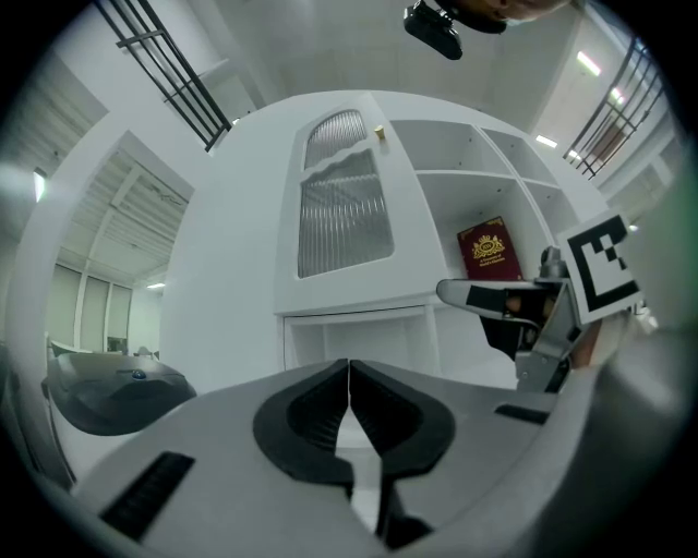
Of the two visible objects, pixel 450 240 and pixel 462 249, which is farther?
pixel 450 240

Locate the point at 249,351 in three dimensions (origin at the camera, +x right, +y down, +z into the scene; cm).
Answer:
(-39.1, 28.8, 56.3)

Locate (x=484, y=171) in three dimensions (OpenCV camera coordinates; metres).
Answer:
(0.521, -0.411, 0.457)

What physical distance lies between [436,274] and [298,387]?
19.5 centimetres

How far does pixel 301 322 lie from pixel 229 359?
0.55 meters

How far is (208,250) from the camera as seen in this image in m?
0.76

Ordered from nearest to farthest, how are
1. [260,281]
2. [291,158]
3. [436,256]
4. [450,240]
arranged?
[436,256]
[291,158]
[450,240]
[260,281]

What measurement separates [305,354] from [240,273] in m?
0.53

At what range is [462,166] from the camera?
0.58m

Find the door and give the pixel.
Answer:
[343, 217]

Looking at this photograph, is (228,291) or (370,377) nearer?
(370,377)

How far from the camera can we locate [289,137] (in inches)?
36.52

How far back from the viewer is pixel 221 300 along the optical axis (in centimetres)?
64.8

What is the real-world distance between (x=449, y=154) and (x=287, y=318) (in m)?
0.90

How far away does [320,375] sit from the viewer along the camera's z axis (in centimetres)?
8.3

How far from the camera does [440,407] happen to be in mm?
51

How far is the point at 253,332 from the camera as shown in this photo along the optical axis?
580 mm

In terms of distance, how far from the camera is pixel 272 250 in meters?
0.67
